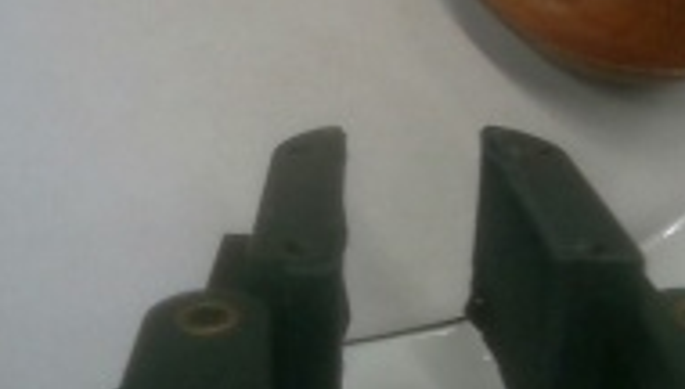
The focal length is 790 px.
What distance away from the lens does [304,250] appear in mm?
77

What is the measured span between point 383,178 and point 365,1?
40mm

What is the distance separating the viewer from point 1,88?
0.16m

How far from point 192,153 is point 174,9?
1.37 inches

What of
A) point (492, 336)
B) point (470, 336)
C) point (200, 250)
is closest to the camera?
point (492, 336)

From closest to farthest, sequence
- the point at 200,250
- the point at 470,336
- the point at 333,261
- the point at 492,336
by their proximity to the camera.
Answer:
the point at 333,261, the point at 492,336, the point at 470,336, the point at 200,250

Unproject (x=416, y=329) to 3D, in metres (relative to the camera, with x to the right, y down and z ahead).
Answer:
(0.012, 0.022, 0.131)

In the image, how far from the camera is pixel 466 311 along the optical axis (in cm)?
13.5

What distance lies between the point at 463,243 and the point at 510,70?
0.04 m

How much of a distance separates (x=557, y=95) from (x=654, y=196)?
26mm

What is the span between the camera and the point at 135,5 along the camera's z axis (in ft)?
0.55

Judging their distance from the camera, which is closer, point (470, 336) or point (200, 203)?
point (470, 336)

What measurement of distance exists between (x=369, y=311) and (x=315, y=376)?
0.214 ft

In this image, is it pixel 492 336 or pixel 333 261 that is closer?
pixel 333 261

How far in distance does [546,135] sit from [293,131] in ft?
0.16

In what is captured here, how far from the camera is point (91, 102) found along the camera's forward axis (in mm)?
161

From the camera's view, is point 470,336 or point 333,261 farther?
point 470,336

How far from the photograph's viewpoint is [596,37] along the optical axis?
0.14 meters

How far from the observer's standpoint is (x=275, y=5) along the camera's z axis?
16.6 cm

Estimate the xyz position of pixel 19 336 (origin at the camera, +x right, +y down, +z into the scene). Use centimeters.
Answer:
(-5.9, 2.6, 14.6)

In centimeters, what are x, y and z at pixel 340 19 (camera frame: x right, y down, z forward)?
(0.0, -3.7, 16.3)

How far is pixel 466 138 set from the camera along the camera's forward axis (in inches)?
5.97

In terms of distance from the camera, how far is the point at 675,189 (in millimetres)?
145
